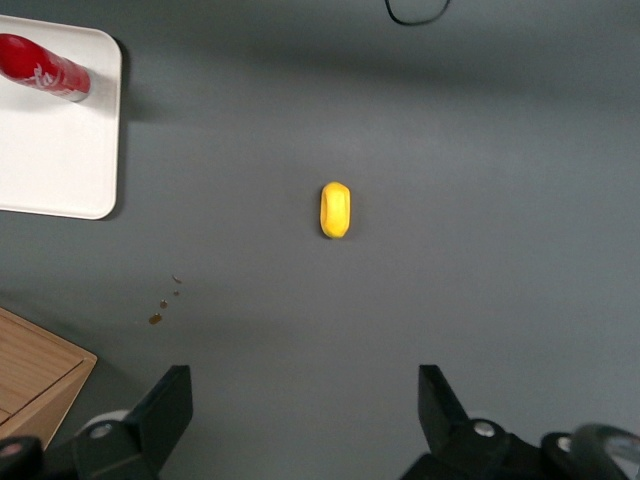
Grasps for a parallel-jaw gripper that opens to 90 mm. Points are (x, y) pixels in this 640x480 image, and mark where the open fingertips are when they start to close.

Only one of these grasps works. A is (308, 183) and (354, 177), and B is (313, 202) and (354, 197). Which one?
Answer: B

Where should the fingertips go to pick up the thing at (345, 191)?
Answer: [[314, 210], [353, 210]]

